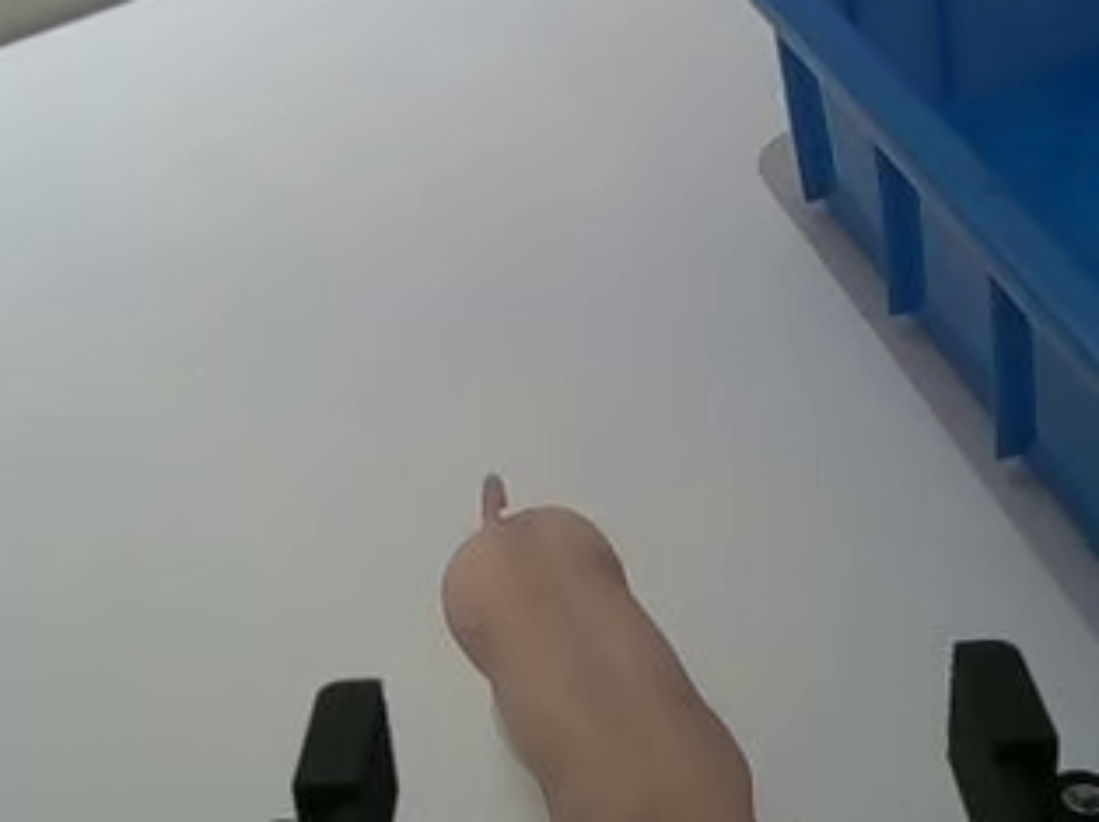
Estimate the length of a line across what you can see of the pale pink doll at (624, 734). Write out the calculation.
True size: about 2.4 cm
Edges: (540, 790), (695, 688)
Apparent size = sqrt((695 - 540)^2 + (790 - 688)^2) = 186 px
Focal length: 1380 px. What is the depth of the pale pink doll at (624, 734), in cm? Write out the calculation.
Depth = focal length * true size / apparent size = 1380 * 2.4 / 186 = 17.8 cm
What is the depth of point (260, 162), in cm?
39.3
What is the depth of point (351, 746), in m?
0.170
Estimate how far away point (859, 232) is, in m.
0.316
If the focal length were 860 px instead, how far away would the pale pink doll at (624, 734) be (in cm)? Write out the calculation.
Depth = focal length * true size / apparent size = 860 * 2.4 / 186 = 11.1 cm
